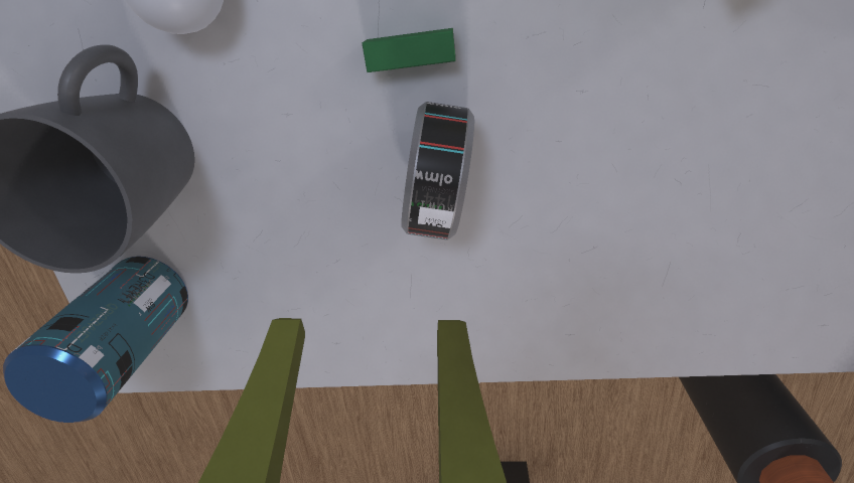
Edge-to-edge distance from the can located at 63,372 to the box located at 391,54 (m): 0.237
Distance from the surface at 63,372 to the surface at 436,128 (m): 0.278
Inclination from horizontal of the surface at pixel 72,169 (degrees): 83
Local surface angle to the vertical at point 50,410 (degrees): 90
